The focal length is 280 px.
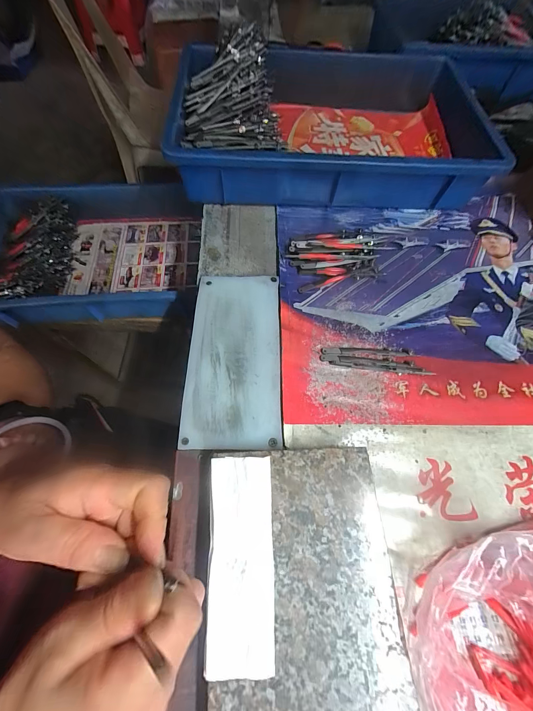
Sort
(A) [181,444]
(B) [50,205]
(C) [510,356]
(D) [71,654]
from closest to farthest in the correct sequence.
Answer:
(D) [71,654], (A) [181,444], (C) [510,356], (B) [50,205]

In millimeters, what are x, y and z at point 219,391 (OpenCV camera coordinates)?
(-46, 35, 278)

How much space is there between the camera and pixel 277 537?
0.703 feet

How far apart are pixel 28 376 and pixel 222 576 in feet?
0.885

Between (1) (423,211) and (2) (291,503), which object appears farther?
(1) (423,211)

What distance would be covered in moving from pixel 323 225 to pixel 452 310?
0.202 meters

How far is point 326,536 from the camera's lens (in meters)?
0.216

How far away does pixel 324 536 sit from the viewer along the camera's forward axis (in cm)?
21.6

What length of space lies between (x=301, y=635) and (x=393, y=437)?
0.551ft

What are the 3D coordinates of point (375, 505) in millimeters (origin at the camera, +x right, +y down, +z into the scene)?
(87, 120, 228)

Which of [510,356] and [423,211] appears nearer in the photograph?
[510,356]

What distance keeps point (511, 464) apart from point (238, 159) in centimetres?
42.7

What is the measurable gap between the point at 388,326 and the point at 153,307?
1.217 feet

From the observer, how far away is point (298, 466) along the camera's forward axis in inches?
9.33

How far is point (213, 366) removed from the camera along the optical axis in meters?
0.289

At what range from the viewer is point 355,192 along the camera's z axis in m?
0.385

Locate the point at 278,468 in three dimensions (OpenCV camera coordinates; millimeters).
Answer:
(10, 93, 235)

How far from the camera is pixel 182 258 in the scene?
58.7 centimetres

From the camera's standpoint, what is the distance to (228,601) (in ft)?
0.627

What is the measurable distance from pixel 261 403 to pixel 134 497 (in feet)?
0.440

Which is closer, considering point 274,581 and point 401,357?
point 274,581

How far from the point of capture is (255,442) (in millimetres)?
260

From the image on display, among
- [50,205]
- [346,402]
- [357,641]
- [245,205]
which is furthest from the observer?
[50,205]
